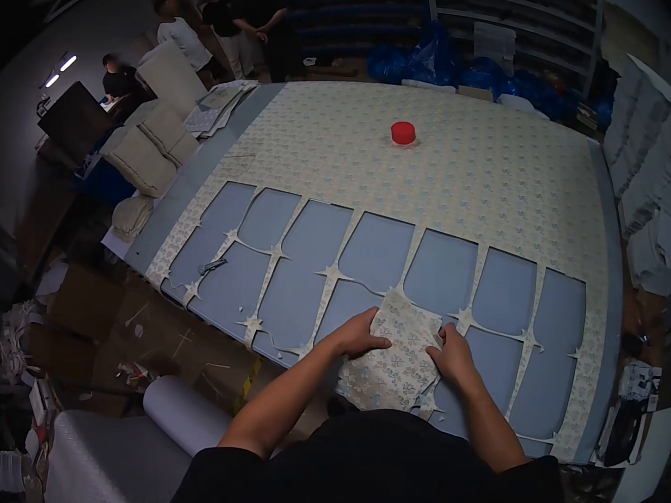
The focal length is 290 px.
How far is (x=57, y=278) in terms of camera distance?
1463 millimetres

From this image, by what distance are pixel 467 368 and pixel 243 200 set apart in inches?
33.11

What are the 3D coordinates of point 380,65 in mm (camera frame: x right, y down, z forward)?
(509, -1863, 2405)

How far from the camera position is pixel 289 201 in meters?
0.892

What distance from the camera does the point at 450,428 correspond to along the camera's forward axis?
514 mm

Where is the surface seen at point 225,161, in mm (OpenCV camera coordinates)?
(-441, -372, 1062)

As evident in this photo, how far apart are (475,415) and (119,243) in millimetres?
1426

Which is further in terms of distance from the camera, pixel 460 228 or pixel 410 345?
pixel 460 228

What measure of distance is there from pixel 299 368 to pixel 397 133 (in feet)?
2.645

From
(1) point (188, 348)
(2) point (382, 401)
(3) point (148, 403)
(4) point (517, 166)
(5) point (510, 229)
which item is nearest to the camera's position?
(2) point (382, 401)

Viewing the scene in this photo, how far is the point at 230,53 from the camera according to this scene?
276.2 centimetres

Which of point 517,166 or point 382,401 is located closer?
point 382,401

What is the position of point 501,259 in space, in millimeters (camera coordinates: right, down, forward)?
(447, 22, 666)

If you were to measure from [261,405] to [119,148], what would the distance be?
1109 millimetres

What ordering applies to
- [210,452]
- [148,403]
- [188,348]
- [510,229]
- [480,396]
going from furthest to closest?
[188,348]
[148,403]
[510,229]
[480,396]
[210,452]

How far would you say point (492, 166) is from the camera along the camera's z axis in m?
0.805

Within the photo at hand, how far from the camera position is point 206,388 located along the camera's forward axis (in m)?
1.535

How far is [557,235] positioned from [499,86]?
6.880ft

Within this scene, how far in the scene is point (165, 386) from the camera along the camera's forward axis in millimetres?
1322

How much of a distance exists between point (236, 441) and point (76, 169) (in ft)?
9.083

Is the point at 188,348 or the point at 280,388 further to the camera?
the point at 188,348

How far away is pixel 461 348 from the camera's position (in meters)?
0.519

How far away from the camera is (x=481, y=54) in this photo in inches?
77.94
